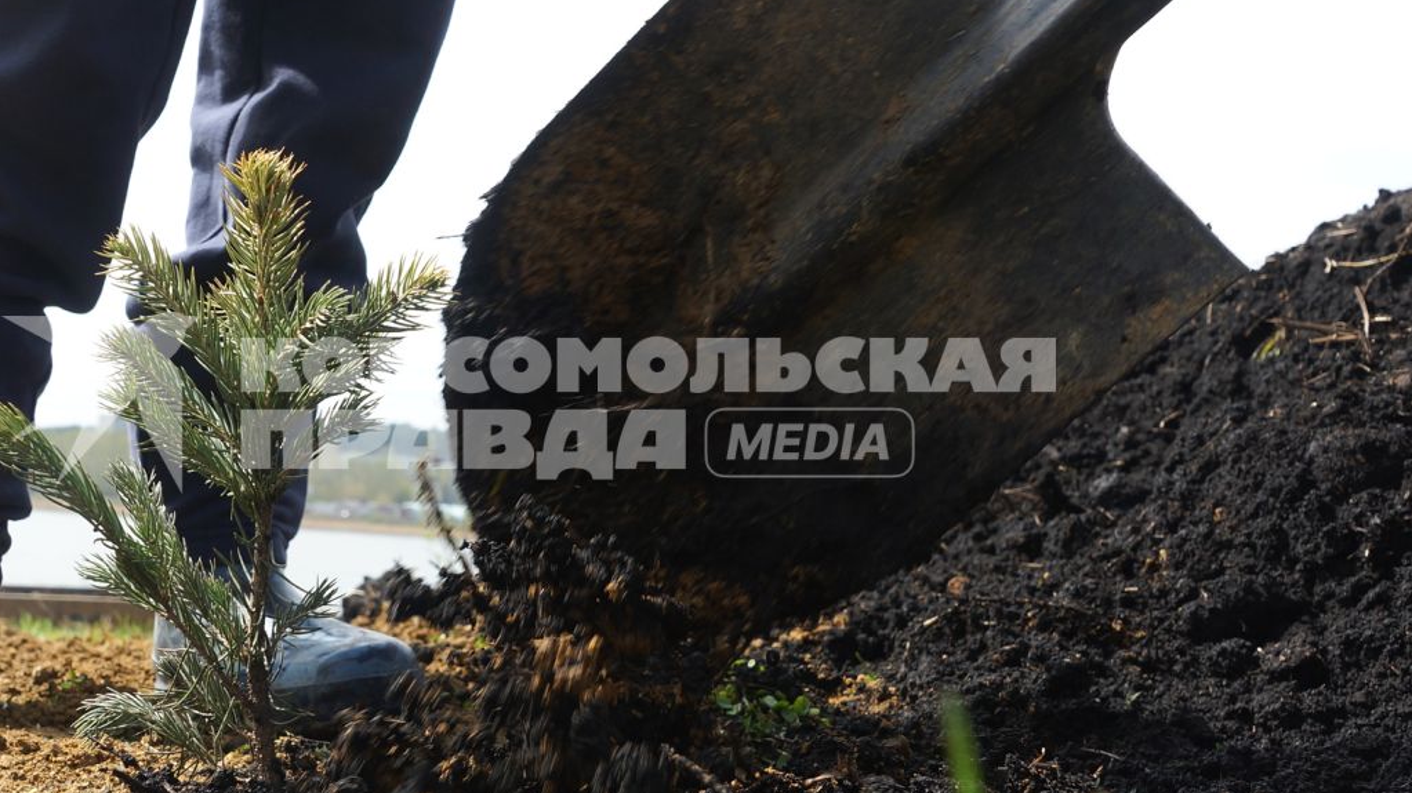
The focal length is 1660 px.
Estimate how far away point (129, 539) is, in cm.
71.7
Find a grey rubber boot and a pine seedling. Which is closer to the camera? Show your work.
Grey rubber boot: at (312, 665), depth ≈ 88.6 cm
Pine seedling: at (225, 440), depth ≈ 70.5 cm
Depths: 70.5 < 88.6
Closer to the camera: pine seedling
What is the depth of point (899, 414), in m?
0.891
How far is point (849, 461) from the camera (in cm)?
87.5
